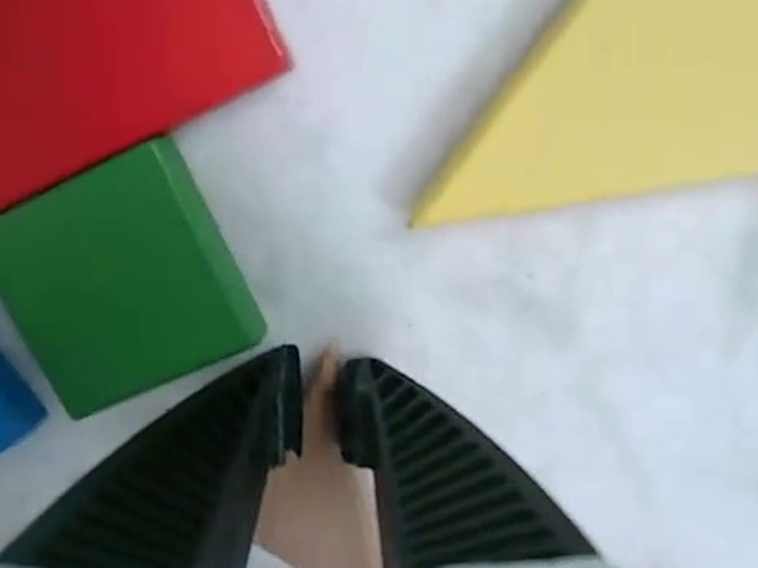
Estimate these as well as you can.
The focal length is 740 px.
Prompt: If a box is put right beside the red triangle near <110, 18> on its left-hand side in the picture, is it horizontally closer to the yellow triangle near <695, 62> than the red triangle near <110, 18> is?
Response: no

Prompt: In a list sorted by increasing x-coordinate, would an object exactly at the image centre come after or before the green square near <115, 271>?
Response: after

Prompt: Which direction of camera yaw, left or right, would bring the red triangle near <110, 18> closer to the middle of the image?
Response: left

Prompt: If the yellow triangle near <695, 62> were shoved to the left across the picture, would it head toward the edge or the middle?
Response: the middle

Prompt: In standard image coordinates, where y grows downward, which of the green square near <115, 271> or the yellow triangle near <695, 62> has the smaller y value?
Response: the yellow triangle

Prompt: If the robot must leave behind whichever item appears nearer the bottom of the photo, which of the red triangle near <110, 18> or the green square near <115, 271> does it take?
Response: the red triangle

